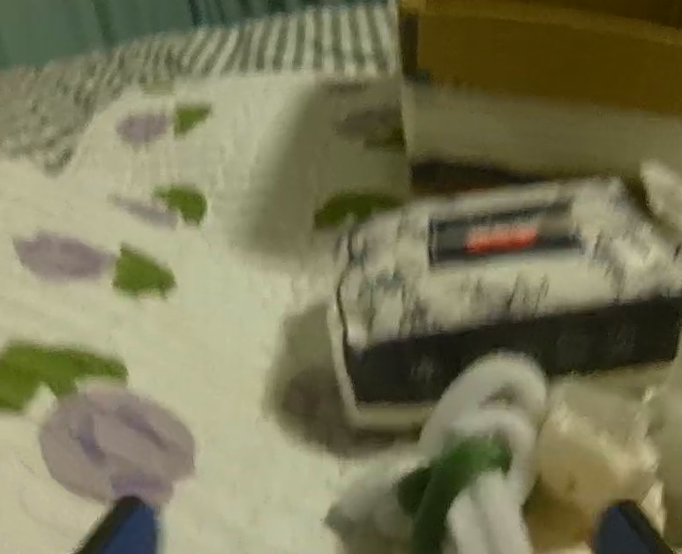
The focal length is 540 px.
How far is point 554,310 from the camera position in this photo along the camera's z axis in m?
0.151

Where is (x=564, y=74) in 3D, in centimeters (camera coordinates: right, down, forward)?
(9.9, -9.5, 22.2)

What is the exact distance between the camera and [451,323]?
0.517ft

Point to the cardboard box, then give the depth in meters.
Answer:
[592, 67], 0.216 meters

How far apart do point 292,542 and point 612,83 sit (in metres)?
0.232

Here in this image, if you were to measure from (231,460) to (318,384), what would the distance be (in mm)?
55

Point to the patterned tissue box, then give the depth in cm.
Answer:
[513, 288], 15.7 cm

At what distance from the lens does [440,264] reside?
0.171m

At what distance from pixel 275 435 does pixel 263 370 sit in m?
0.033

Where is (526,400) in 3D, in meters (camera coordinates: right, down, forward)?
(0.051, 0.033, 0.141)

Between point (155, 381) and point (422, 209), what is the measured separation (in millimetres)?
116

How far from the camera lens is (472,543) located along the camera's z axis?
11.2 cm

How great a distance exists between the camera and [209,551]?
124mm

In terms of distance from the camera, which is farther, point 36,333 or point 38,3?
point 38,3

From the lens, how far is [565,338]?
154mm

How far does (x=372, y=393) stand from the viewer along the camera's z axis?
0.562 feet

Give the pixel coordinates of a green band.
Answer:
(436, 497)

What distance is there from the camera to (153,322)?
19.1 centimetres

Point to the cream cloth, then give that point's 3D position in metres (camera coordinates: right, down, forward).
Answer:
(574, 464), at (0.061, 0.048, 0.126)

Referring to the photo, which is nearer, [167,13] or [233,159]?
[233,159]

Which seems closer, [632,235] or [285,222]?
[632,235]
